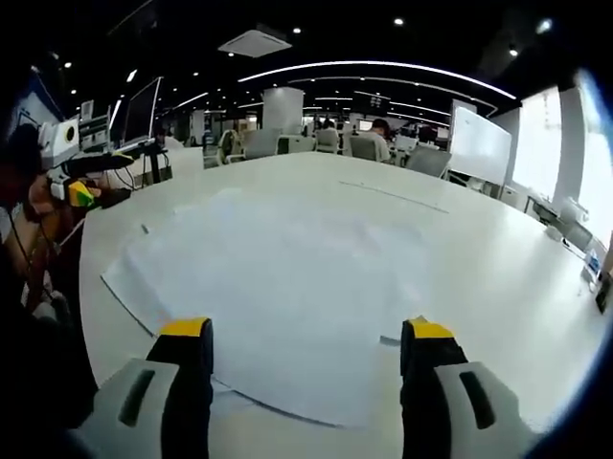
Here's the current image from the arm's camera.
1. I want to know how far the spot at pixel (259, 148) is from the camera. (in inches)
The camera is 96 inches from the spot at pixel (259, 148).
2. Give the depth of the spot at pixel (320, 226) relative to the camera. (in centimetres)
The spot at pixel (320, 226) sits about 28 centimetres away.
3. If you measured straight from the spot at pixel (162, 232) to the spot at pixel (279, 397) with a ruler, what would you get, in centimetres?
Just about 26 centimetres.
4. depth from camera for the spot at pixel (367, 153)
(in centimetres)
215 centimetres from the camera.
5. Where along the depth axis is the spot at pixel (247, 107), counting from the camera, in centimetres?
About 474 centimetres from the camera.
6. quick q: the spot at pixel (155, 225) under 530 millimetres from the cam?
Yes
